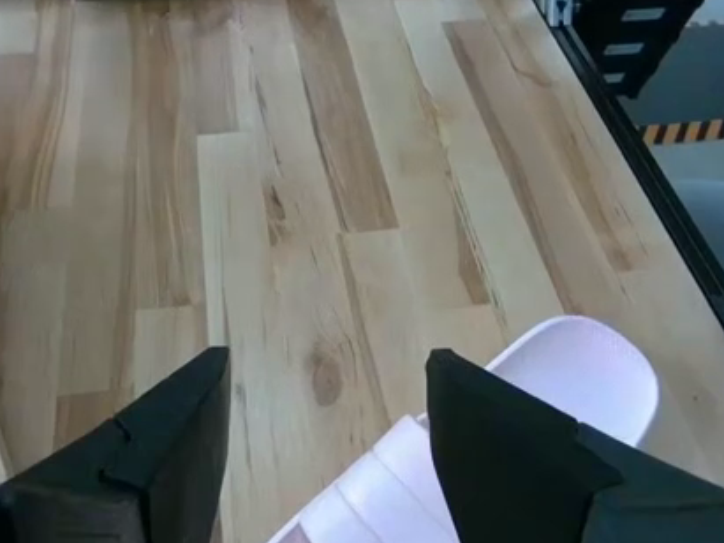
the point at <20, 439> distance to camera	11 inches
depth to the point at <219, 362>	4 inches
camera range to the point at <339, 245>	15 inches
depth to the point at <76, 23>	19 inches
depth of the point at <701, 152>	71 inches
measured distance the point at <20, 439> to the point at <325, 358>	7 inches
